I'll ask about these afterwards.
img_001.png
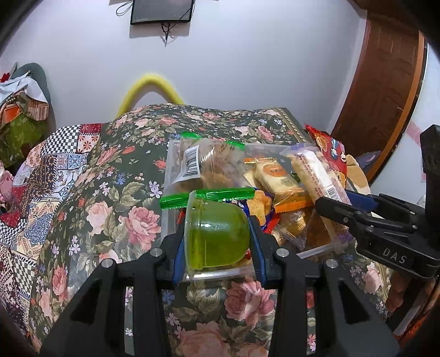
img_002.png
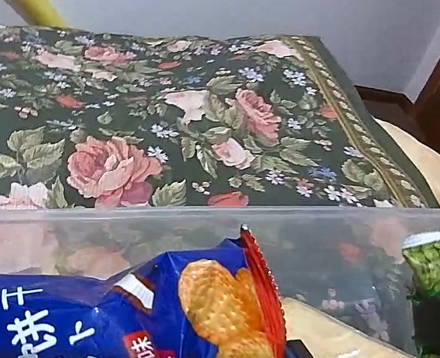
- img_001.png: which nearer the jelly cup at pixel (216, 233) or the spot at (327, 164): the jelly cup at pixel (216, 233)
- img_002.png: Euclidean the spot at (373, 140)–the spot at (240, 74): 15.2cm
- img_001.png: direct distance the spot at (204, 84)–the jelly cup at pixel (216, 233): 130.1cm
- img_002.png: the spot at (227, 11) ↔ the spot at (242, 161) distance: 116.3cm
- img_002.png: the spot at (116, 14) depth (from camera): 113.4cm
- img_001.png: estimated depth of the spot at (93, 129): 54.1cm
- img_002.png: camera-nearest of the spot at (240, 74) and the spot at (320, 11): the spot at (240, 74)
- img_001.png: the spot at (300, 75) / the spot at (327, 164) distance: 161.4cm
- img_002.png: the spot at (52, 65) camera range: 36.4cm
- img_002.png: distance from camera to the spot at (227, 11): 129.2cm
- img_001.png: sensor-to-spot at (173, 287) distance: 6.3cm
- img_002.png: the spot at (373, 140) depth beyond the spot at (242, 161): 6.3cm
